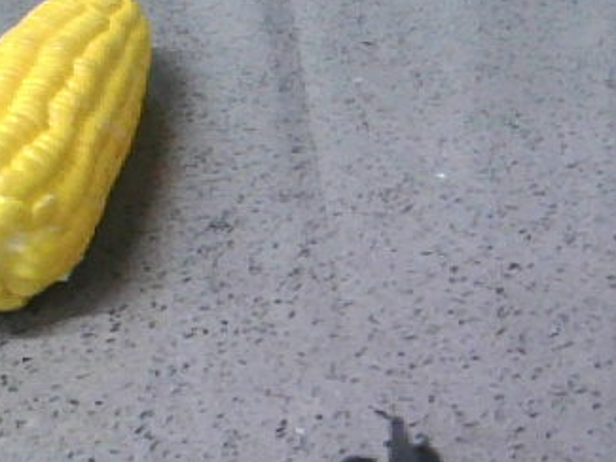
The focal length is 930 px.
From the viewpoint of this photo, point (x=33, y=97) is 25 cm away.
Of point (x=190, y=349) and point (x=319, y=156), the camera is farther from point (x=319, y=156).
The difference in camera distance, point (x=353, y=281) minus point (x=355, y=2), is -18 cm.
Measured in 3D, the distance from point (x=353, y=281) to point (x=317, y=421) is 5 cm.
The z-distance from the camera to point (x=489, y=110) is 31 cm.
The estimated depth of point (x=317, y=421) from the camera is 20 cm.
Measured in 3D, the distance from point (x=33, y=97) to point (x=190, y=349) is 8 cm.
